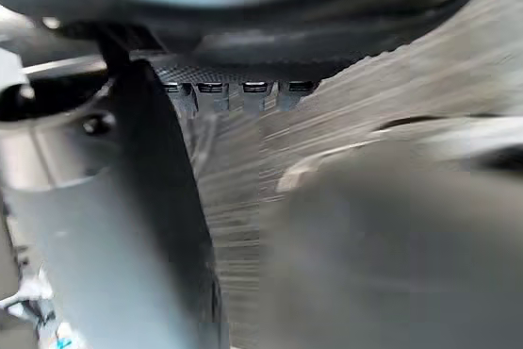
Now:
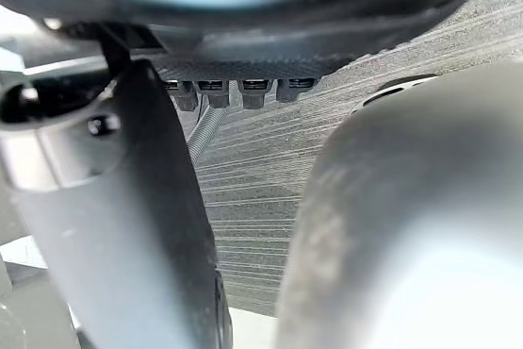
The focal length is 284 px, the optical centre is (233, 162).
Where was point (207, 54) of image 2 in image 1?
on the gripper
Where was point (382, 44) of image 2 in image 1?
on the gripper
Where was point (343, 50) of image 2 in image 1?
on the gripper
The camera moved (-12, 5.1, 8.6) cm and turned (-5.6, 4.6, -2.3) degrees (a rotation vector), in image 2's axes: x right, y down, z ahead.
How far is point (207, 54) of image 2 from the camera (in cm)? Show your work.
Match in image 1: it moves with the camera, so can't triangulate
Depth by eye ≈ 6.6 cm
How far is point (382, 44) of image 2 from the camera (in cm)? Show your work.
Match in image 1: it moves with the camera, so can't triangulate
Depth by eye ≈ 6.1 cm
